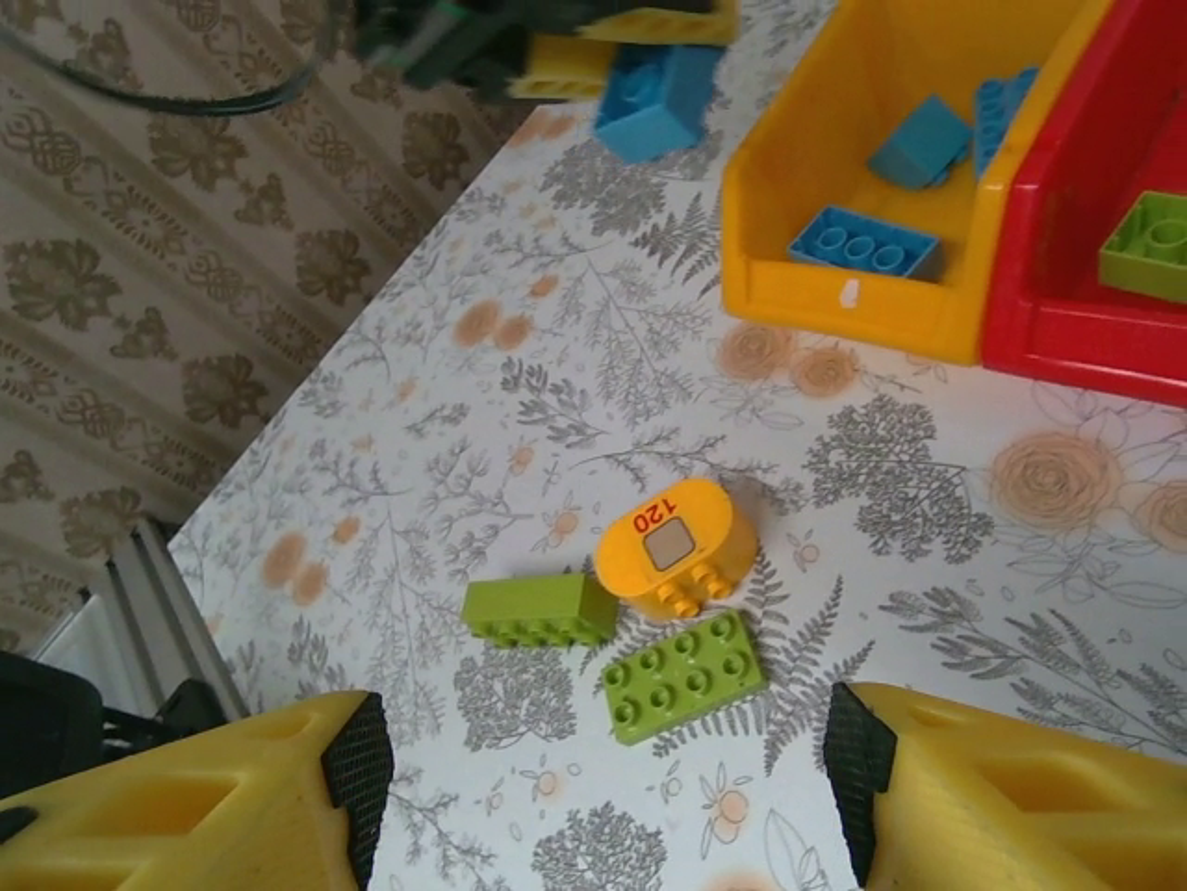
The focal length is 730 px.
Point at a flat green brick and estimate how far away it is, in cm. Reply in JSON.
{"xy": [683, 674], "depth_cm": 28.2}
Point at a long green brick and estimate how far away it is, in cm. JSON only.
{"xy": [538, 607], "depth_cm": 30.8}
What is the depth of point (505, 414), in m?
0.435
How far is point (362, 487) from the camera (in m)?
0.471
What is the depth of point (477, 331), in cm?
49.7
